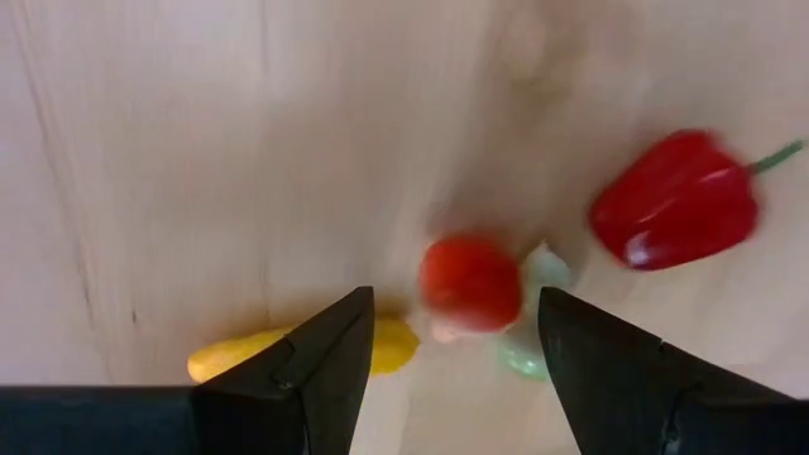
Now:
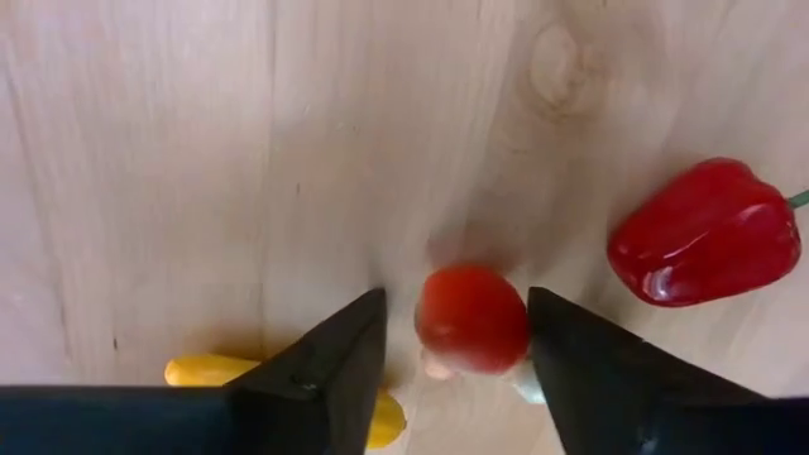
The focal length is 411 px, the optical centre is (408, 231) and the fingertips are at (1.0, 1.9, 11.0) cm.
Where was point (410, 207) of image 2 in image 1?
[402, 185]
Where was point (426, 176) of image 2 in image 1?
[414, 154]
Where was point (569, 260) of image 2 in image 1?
[555, 229]
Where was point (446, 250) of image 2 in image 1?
[439, 223]
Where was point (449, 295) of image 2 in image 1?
[446, 265]
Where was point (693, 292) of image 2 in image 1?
[667, 256]
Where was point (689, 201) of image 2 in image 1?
[659, 171]
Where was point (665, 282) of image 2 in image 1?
[641, 247]
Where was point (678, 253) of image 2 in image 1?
[650, 219]
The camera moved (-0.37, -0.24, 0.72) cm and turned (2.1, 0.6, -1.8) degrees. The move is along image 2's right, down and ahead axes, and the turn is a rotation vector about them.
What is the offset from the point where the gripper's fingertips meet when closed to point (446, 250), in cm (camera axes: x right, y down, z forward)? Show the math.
Match in image 1: (439, 223)
Lens distortion: small, but there's too little parallax to triangulate reliably
Estimated depth ≈ 10.3 cm
Right of the camera = (x − centre x) × depth / focal length = (446 − 408) × 10.3 / 411 = 1.0 cm
Down from the camera = (y − centre y) × depth / focal length = (250 − 231) × 10.3 / 411 = 0.5 cm
Offset = (right, down, depth) − fingertips = (1.0, 0.5, 10.3) − (1.0, 1.9, 11.0) = (0.0, -1.4, -0.7) cm
Is that point where the fingertips would close? maybe
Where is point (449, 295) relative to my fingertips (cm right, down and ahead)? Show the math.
Match in image 1: (446, 265)
Lens distortion: small
Without the rotation = (446, 265) rotated by (-2.1, -0.6, 1.8) degrees = (440, 281)
Disparity in y = 281 − 295 = -14 px
Pixels from centre = 281 − 231 = 50 px
Depth = (focal length × move down − pixels from centre × move ahead) / disparity = (411 × (-0.24) − 50 × 0.72) / (-14) = (-98.64 − 36) / (-14) = -134.64 / (-14) = 9.6 cm
Right of the camera = (x − centre x) × depth / focal length = (449 − 408) × 9.6 / 411 = 1.0 cm
Down from the camera = (y − centre y) × depth / focal length = (295 − 231) × 9.6 / 411 = 1.5 cm
Offset = (right, down, depth) − fingertips = (1.0, 1.5, 9.6) − (1.0, 1.9, 11.0) = (0.0, -0.4, -1.4) cm
Is that point where the fingertips would close? yes
